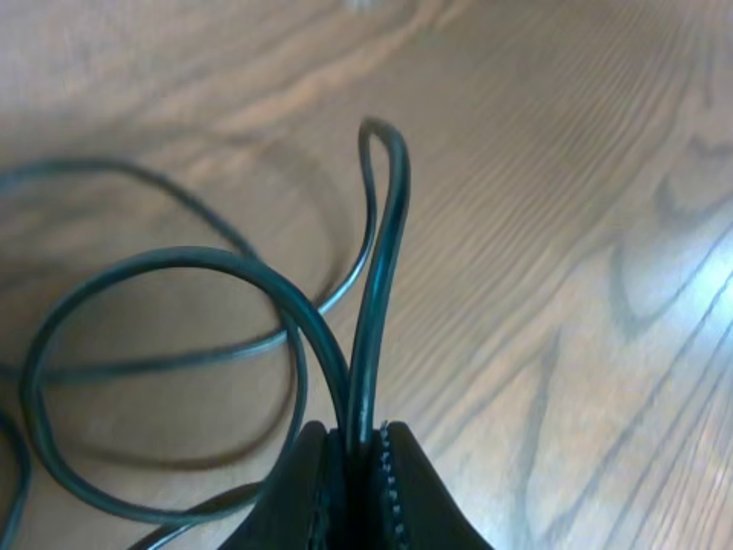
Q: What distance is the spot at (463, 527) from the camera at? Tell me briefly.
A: In camera coordinates, the spot at (463, 527) has a depth of 6.1 centimeters.
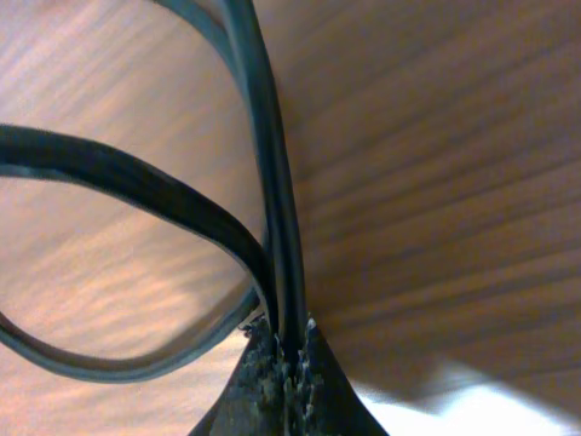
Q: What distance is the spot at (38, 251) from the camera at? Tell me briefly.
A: In camera coordinates, the spot at (38, 251) has a depth of 12.8 centimeters.
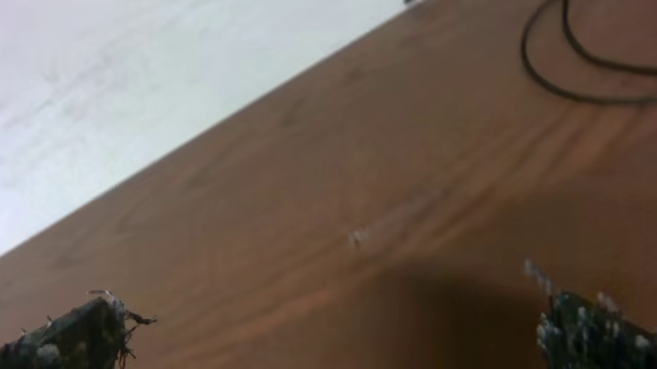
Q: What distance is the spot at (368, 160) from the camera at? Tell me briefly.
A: In camera coordinates, the spot at (368, 160) has a depth of 39.5 centimeters.
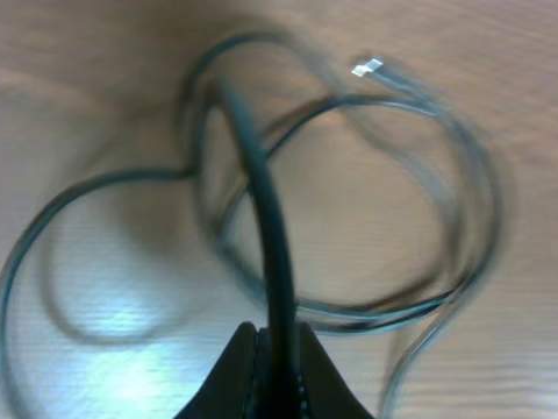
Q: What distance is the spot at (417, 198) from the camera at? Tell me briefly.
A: In camera coordinates, the spot at (417, 198) has a depth of 23.5 centimeters.
